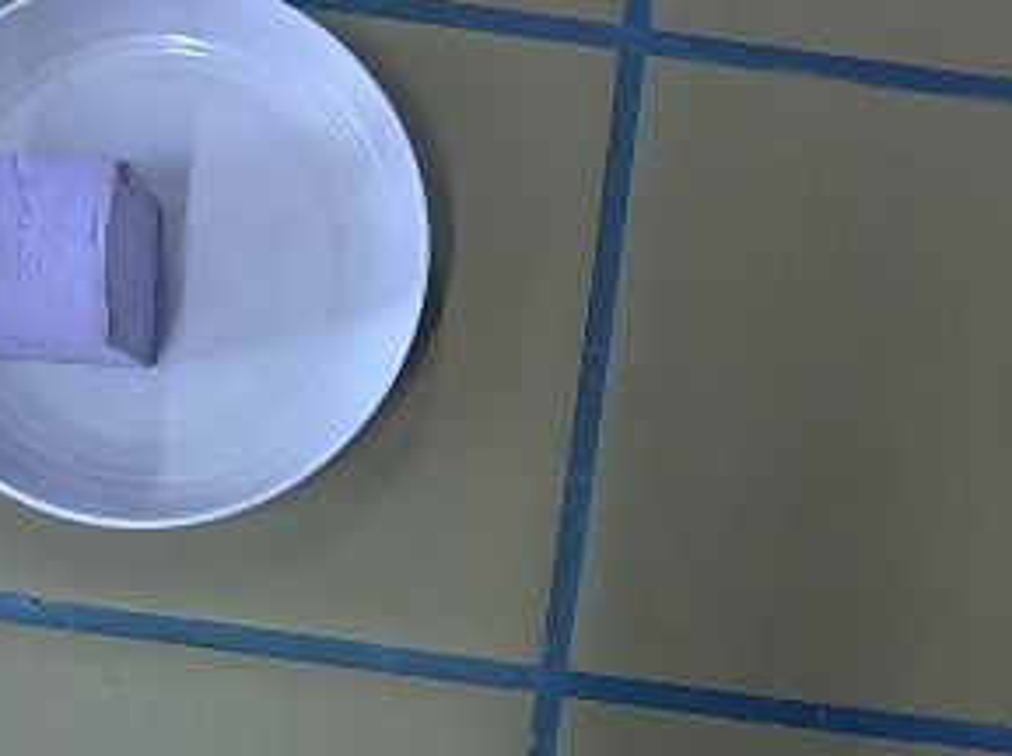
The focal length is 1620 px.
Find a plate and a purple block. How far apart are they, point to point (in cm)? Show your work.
Plate: at (190, 75), depth ≈ 59.5 cm
Purple block: at (57, 232), depth ≈ 53.1 cm
Offset in the image plane ≈ 7.4 cm
Depth offset = 59.5 − 53.1 = 6.4 cm
Straight-line distance = √(offset in the image plane² + depth offset²) = √(7.4² + 6.4²) = 9.8 cm
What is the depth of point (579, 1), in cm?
60.3
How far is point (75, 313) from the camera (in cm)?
53.0
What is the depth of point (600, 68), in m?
0.60
